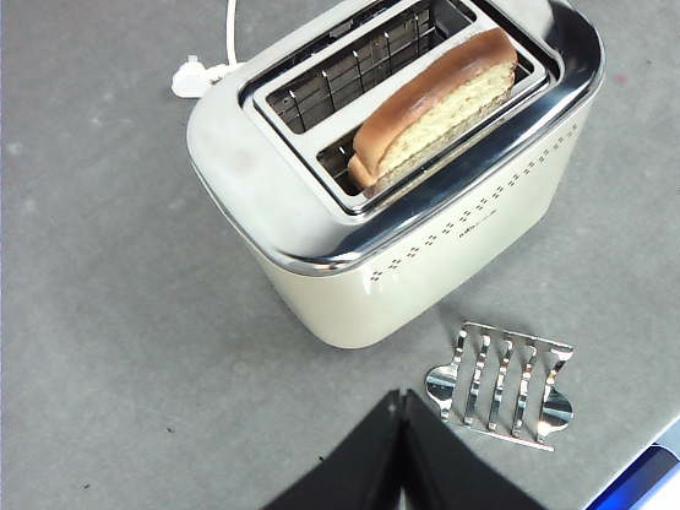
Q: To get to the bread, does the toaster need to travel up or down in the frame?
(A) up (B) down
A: (A)
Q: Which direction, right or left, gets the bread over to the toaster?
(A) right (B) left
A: (B)
